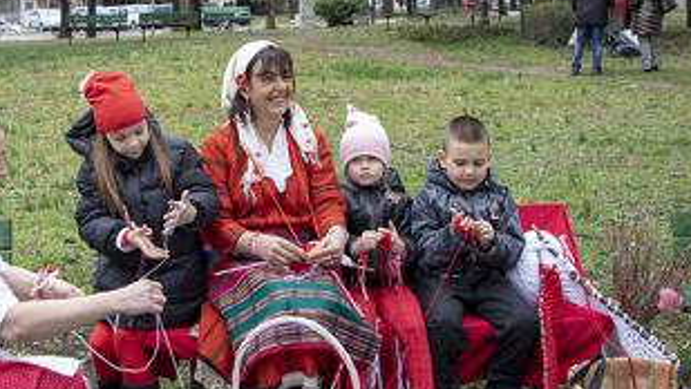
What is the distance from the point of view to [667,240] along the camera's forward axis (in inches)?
279

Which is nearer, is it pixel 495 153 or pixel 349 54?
pixel 495 153

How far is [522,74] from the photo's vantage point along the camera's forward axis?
53.6 feet

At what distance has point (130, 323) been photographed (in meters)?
4.15

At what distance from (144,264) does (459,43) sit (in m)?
19.3

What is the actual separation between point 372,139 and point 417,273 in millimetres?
589

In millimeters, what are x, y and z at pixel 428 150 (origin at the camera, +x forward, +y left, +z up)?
(9971, -738, 395)

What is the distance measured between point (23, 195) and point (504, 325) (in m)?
4.73

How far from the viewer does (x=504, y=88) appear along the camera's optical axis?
14.5 meters

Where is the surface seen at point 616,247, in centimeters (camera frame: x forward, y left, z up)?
(498, -119, -23)

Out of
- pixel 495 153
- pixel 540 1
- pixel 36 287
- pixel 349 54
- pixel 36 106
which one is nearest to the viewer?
pixel 36 287

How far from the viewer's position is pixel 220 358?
13.3 ft

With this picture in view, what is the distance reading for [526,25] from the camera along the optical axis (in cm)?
2208

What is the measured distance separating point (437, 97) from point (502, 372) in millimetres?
9190

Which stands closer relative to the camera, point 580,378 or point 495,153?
point 580,378

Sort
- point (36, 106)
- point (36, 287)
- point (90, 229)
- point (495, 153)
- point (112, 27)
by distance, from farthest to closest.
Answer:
1. point (112, 27)
2. point (36, 106)
3. point (495, 153)
4. point (90, 229)
5. point (36, 287)

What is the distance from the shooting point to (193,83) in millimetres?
14615

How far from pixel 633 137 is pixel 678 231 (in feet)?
18.7

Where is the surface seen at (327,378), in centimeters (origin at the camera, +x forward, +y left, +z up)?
(425, 7, -71)

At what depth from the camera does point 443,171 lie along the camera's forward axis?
15.3ft

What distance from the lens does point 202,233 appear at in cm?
432

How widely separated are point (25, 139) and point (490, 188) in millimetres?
6810

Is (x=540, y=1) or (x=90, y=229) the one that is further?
(x=540, y=1)
